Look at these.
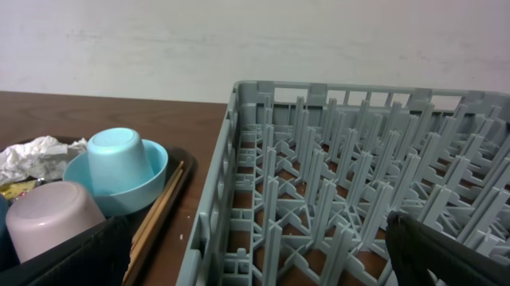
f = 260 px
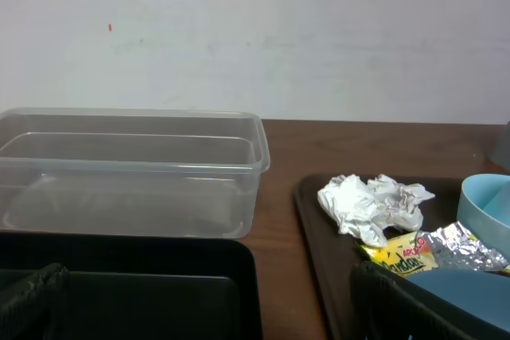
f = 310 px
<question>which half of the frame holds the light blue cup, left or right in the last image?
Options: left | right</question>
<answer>right</answer>
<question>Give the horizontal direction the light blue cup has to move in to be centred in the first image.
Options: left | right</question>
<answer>right</answer>
